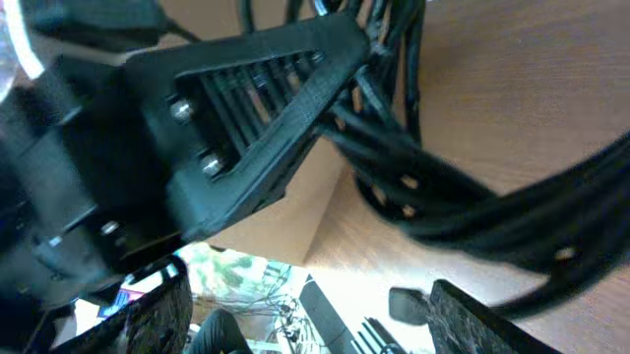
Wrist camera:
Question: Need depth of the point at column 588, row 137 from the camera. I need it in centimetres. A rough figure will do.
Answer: about 41 cm

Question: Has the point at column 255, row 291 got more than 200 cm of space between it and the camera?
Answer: yes

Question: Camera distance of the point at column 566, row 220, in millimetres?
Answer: about 83 mm

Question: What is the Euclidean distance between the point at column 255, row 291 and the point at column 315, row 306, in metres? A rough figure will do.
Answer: about 0.55 m

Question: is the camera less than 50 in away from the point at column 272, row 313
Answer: no

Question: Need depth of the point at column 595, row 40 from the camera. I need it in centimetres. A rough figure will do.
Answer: about 44 cm

